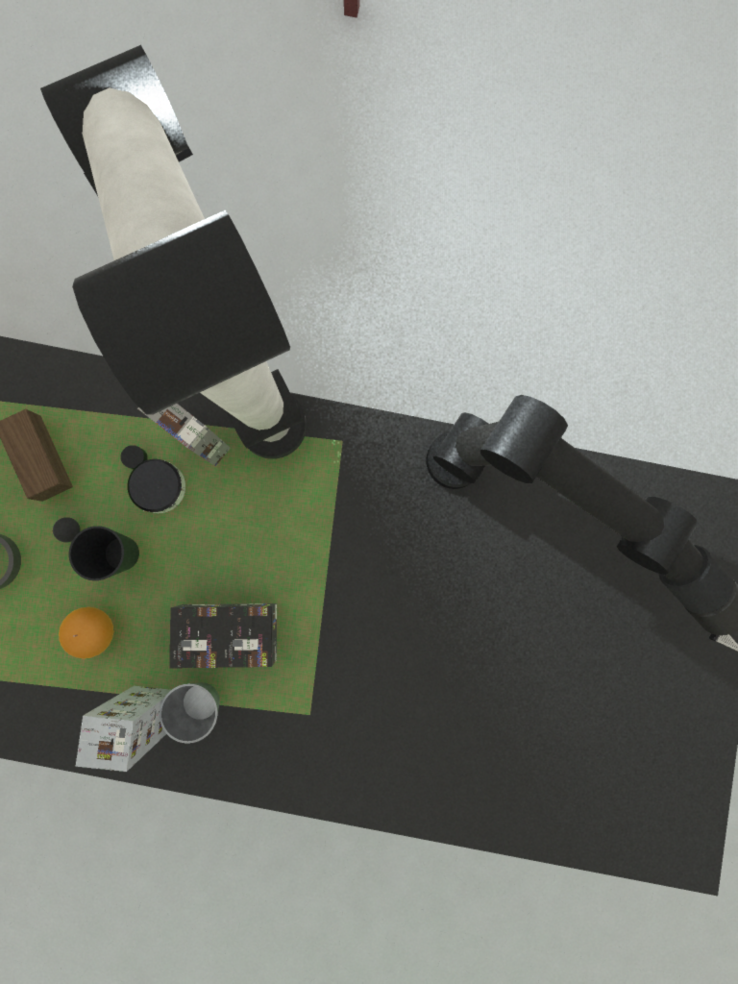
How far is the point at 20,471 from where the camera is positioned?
101.7 cm

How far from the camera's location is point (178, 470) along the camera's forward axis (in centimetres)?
105.6

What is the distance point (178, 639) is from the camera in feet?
3.231

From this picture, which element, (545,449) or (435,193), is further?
(435,193)

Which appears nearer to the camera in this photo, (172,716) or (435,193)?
(172,716)

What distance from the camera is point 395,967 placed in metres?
1.760

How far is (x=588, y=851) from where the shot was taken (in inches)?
40.62

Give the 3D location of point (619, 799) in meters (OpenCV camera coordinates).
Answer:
(0.396, 0.485, 1.041)

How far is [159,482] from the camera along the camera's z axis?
1038mm

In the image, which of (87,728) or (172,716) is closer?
(87,728)

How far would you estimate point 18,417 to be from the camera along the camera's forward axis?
102.5 cm

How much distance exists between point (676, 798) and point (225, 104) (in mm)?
2117

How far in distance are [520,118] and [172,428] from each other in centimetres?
169.0

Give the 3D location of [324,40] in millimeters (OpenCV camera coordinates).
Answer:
(-137, -1382, 2015)

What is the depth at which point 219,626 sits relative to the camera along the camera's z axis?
98.8 centimetres

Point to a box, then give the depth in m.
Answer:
[190, 432], 0.900 m

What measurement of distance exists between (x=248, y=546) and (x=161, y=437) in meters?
0.229

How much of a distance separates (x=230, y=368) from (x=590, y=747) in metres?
0.930
